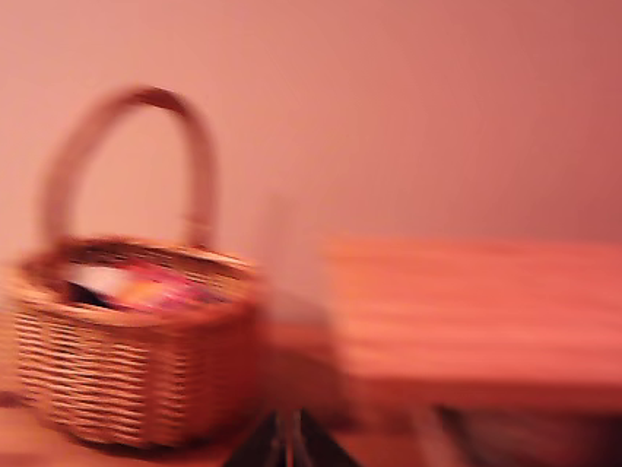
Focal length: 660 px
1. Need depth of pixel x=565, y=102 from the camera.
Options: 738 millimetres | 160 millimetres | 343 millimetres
738 millimetres
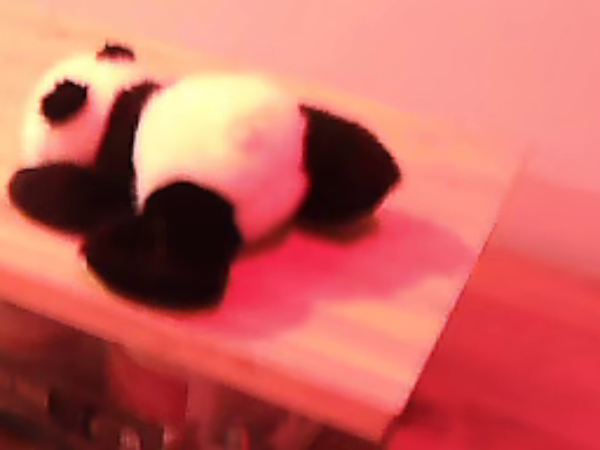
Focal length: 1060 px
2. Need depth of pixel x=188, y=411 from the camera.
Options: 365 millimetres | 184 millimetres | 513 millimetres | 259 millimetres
513 millimetres
